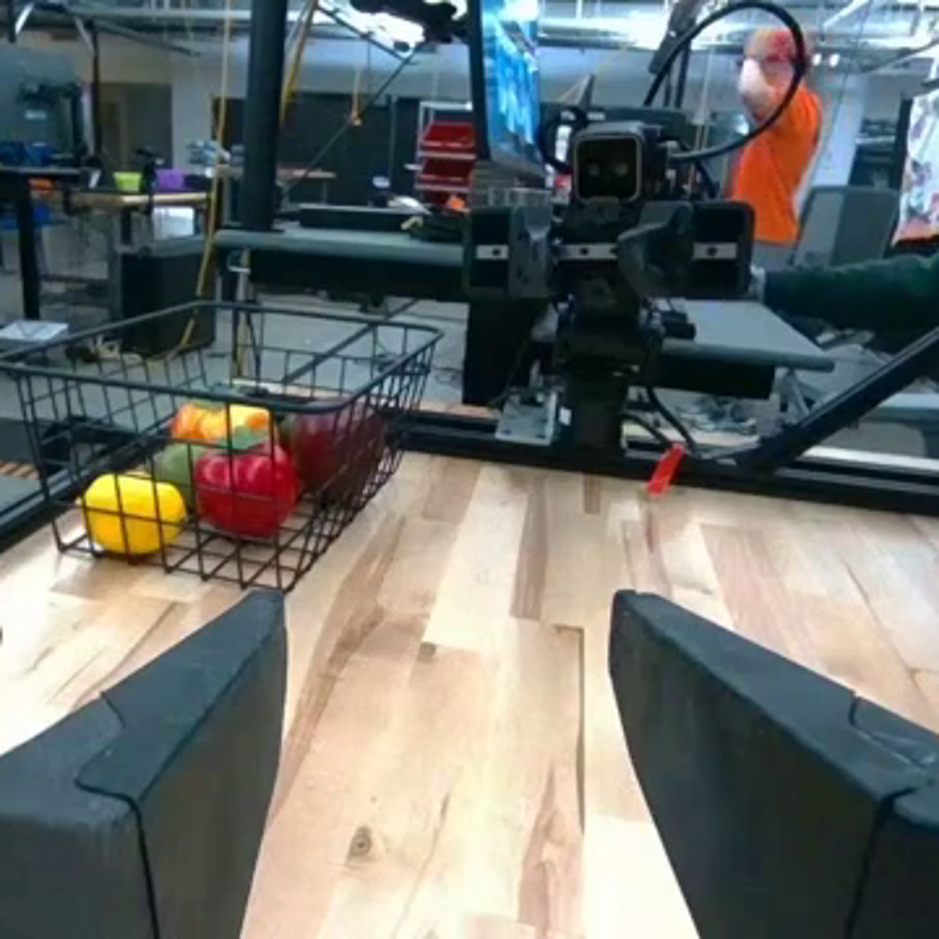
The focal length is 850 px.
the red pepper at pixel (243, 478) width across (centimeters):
6.6
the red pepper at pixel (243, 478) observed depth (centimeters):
54.5
